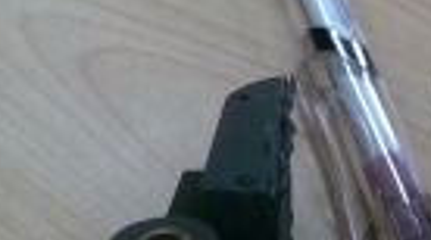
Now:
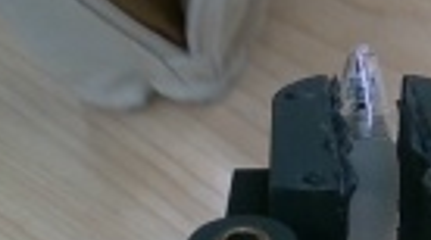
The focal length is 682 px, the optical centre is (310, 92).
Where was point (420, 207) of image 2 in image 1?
on the gripper
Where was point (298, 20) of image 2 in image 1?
out of view
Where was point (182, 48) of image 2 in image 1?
out of view
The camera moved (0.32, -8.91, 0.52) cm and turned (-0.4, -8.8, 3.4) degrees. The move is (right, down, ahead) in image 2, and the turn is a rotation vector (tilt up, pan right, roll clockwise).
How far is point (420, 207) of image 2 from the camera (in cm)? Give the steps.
In image 1: it moves with the camera, so can't triangulate
Depth by eye ≈ 8.6 cm
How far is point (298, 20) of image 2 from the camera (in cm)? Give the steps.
In image 1: out of view, so can't triangulate
Depth by eye ≈ 19.3 cm
